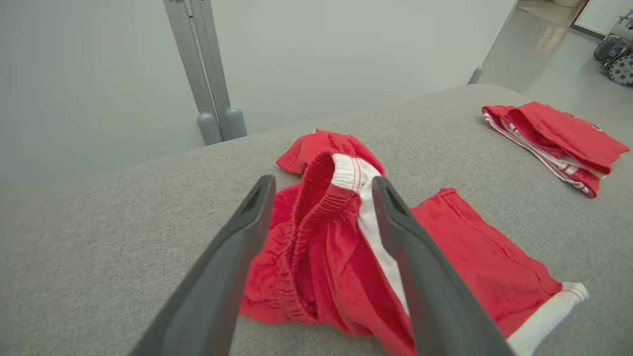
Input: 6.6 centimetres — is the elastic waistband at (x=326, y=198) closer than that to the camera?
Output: no
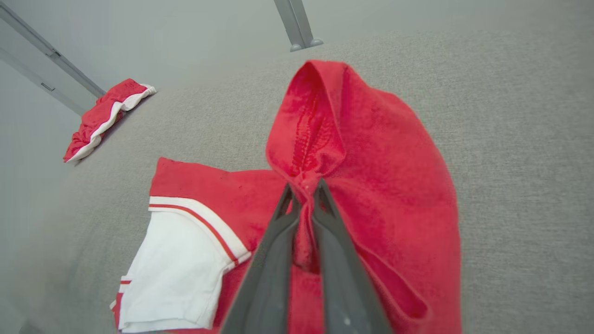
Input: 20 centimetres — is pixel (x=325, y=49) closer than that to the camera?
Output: no
